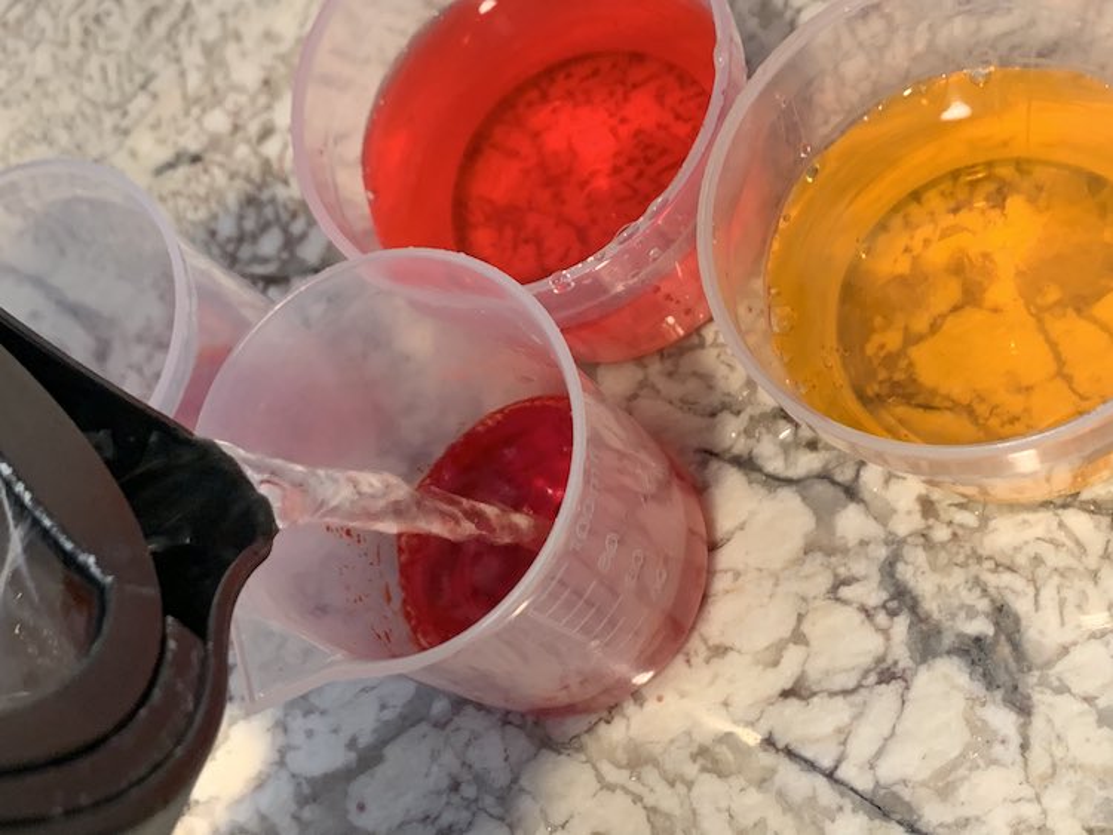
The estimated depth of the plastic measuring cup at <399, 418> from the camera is 37.9 centimeters.
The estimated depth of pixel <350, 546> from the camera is 36.7 centimeters.
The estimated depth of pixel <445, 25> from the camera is 39.8 centimeters.
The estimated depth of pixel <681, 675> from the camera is 37.4 centimeters.
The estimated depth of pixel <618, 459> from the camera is 34.6 centimeters.
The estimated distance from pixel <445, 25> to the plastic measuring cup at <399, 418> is 7.8 centimeters.
